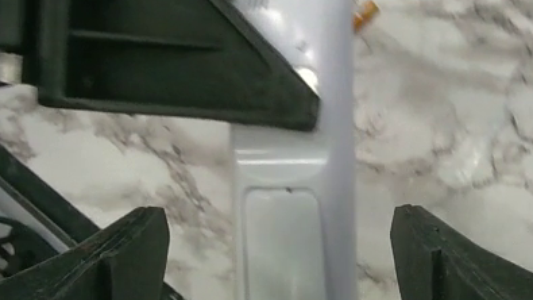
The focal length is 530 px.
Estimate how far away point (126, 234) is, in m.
0.118
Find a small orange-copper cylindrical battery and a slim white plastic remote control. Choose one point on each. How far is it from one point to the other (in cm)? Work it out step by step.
Small orange-copper cylindrical battery: pixel (367, 11), depth ≈ 42.2 cm
Slim white plastic remote control: pixel (294, 242), depth ≈ 17.8 cm
Offset in the image plane ≈ 15.2 cm
Depth offset = 42.2 - 17.8 = 24.4 cm
Distance = √(offset in the image plane² + depth offset²) = √(15.2² + 24.4²) = 28.7 cm
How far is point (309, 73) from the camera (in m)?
0.173
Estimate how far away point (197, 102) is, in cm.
17.2
